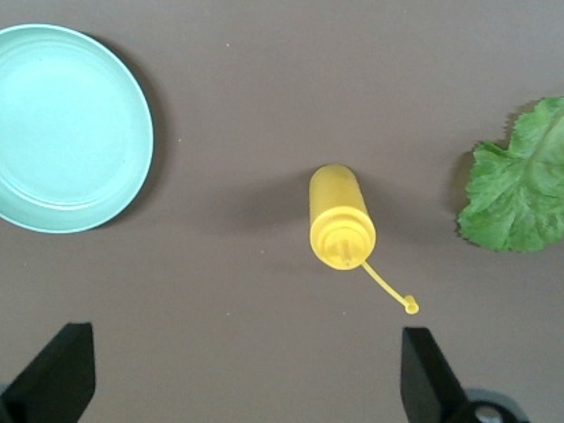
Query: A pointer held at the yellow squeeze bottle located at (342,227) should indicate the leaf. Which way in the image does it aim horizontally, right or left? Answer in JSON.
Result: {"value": "right"}
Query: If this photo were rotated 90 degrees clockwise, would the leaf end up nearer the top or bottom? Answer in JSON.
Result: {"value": "bottom"}
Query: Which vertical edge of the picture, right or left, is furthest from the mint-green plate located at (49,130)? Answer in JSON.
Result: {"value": "right"}
